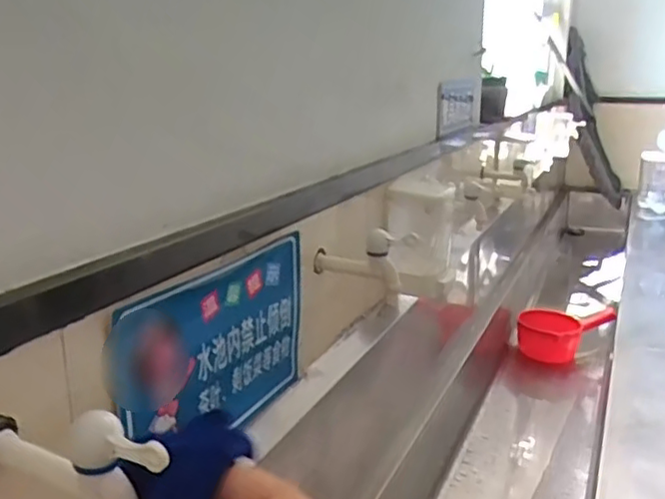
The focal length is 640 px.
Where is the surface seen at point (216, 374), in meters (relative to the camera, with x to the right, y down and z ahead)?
(-0.121, 0.130, 0.667)

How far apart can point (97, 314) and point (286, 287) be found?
0.954 feet

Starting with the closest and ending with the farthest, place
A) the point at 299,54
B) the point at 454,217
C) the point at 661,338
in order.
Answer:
the point at 299,54 → the point at 454,217 → the point at 661,338

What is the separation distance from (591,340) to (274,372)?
4.573 feet

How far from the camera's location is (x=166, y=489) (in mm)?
396

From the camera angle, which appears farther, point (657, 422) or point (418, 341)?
point (418, 341)

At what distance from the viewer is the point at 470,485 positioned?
1.34m

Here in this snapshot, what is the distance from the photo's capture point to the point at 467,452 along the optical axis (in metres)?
1.44

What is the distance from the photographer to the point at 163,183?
0.80 meters

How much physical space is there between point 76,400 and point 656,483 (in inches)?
35.20

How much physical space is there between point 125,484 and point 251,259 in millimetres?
331

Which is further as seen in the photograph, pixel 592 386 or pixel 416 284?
pixel 592 386

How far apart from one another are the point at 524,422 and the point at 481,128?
32.52 inches

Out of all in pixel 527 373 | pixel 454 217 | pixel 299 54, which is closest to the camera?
pixel 299 54

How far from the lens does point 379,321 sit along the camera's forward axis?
1062 millimetres

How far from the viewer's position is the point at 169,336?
60.2 centimetres

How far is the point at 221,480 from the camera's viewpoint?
1.304 ft

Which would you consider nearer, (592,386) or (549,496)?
(549,496)

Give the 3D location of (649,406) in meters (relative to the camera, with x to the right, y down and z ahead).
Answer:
(0.598, 0.297, 1.212)

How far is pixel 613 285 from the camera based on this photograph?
96.17 inches

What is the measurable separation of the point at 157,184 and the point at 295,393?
13.19 inches

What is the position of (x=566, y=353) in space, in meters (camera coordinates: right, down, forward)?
(0.679, 0.302, 1.862)

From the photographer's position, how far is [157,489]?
39.6 cm
